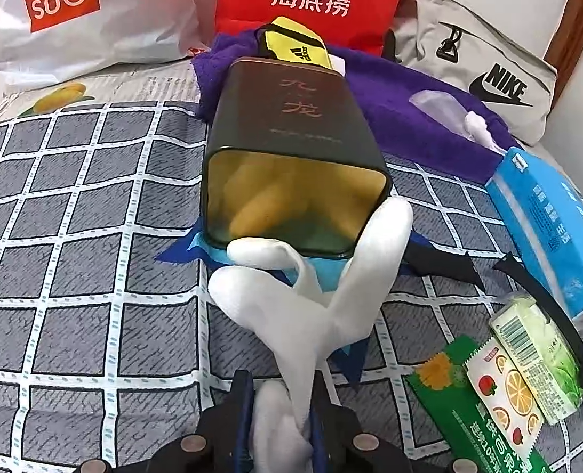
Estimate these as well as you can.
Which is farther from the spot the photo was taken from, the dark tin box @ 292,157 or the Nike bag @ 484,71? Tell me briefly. The Nike bag is farther.
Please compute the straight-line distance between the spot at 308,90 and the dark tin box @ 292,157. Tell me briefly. approx 6.7 cm
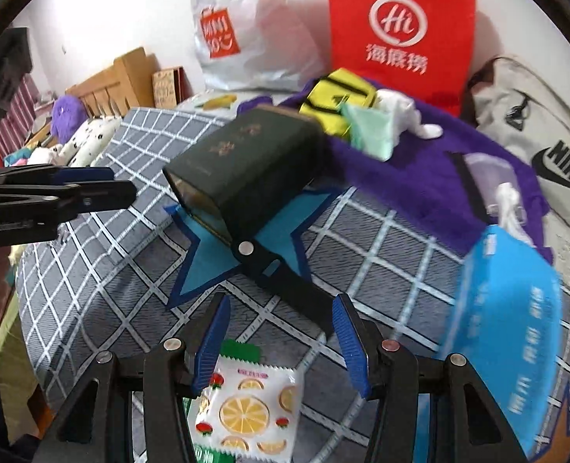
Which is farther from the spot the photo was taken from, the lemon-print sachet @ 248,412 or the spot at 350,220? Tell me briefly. The spot at 350,220 is farther.
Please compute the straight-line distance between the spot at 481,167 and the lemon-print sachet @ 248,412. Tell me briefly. approx 34.5 cm
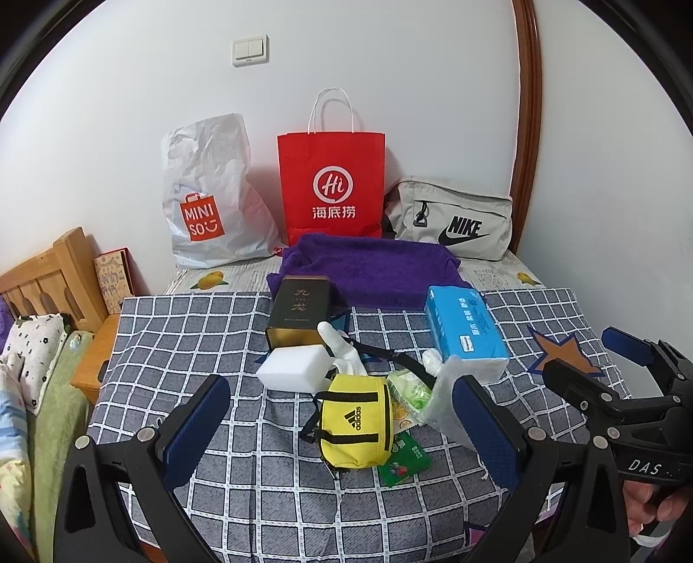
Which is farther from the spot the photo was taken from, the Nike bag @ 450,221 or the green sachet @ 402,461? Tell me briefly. The Nike bag is farther.
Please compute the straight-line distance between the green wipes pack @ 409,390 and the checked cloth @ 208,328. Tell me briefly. approx 32.4 cm
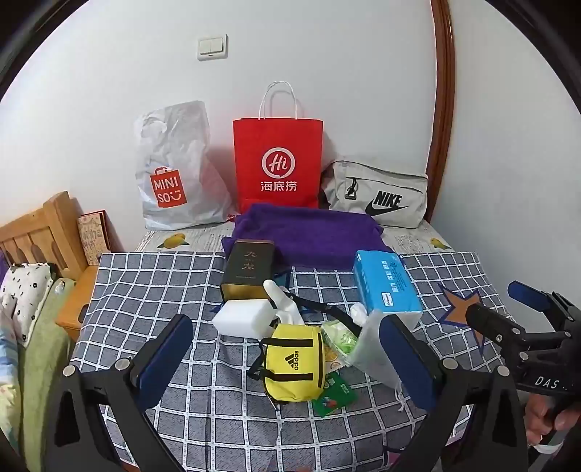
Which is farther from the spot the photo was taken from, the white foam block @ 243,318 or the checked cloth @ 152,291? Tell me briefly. The checked cloth is farther.
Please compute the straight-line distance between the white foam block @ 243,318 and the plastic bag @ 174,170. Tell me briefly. approx 37.5 cm
